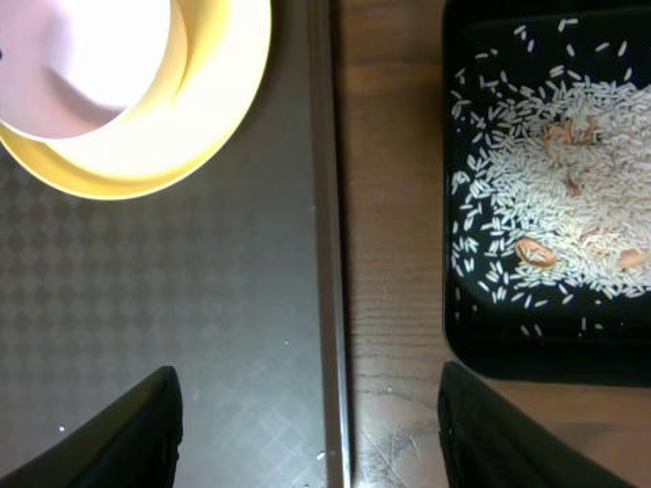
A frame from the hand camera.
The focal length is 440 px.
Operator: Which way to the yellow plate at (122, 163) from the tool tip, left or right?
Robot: left
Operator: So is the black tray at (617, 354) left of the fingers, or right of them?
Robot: right
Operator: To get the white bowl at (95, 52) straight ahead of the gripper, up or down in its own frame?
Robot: up
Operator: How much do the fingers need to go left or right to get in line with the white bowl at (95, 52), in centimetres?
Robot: 12.6 cm left
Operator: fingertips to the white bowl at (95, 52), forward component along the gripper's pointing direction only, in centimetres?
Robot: roughly 21.6 cm
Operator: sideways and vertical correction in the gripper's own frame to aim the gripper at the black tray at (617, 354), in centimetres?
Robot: 15.7 cm right / 7.0 cm down
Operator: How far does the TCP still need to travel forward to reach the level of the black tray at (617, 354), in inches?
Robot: roughly 4.1 in
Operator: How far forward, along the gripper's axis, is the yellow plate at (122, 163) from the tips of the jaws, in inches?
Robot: roughly 7.4 in
